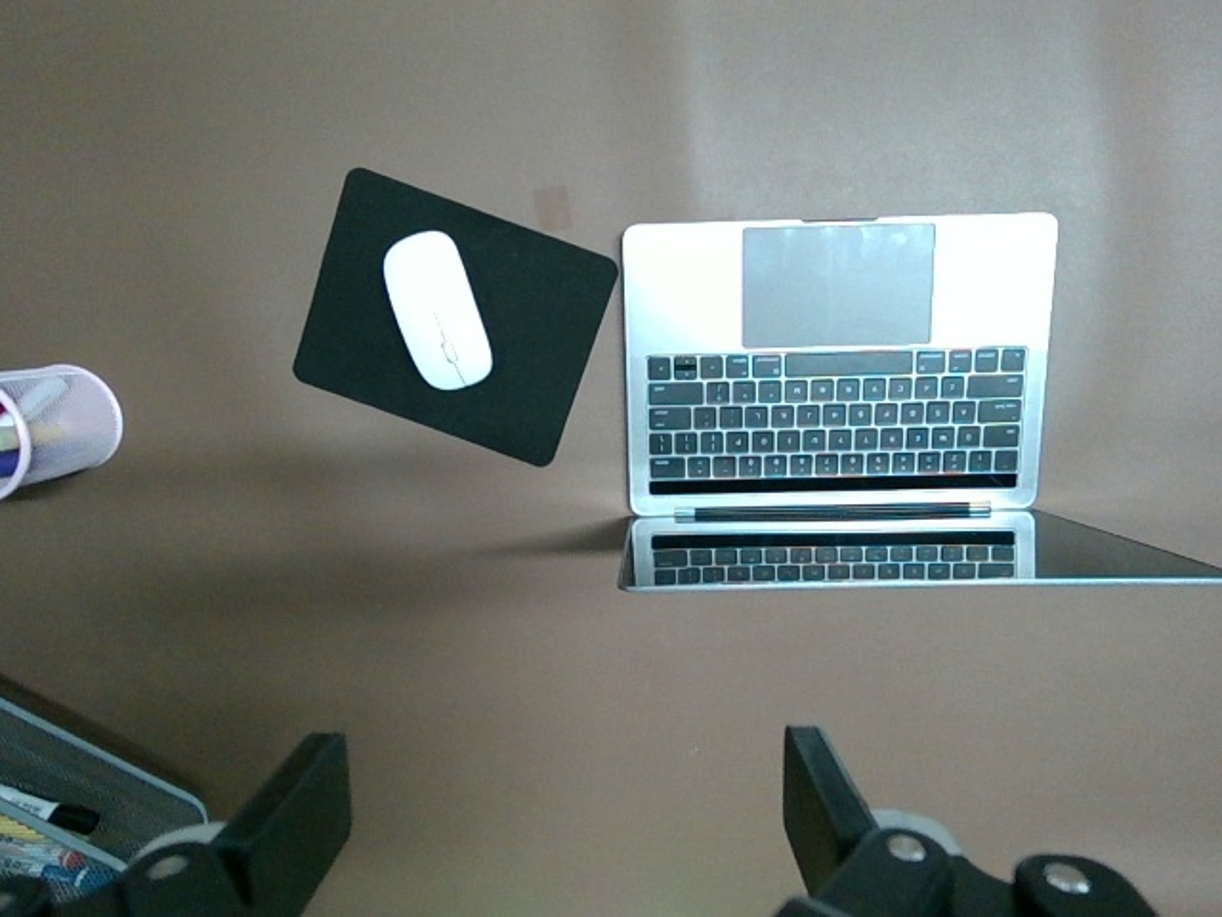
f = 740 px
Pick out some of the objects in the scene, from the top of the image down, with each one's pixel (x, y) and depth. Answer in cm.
1. black mouse pad: [543, 300], 53.4 cm
2. white computer mouse: [436, 310], 51.6 cm
3. silver laptop: [808, 402], 53.6 cm
4. white mesh pen holder: [56, 421], 51.6 cm
5. black marker: [81, 820], 59.1 cm

